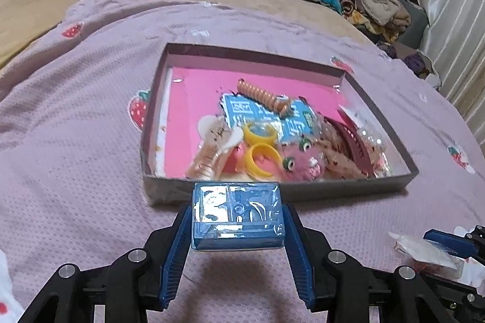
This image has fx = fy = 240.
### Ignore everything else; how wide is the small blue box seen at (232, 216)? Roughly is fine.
about 4 centimeters

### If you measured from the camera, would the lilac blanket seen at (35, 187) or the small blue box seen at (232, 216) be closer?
the small blue box

